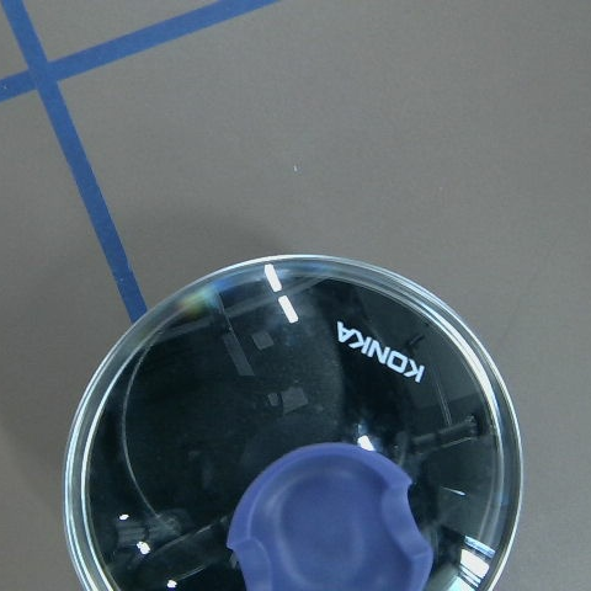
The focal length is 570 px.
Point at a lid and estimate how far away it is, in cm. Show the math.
Position in the image: (281, 356)
Edges: (74, 423), (515, 423)
Size in the image = 515 - 74 = 441 px
Physical size ≈ 16.9 cm
Depth = focal length · physical size / size in the image = 570 · 16.9 / 441 = 21.8 cm
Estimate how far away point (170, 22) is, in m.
0.286
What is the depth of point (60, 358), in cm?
28.9
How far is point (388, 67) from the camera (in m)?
0.299
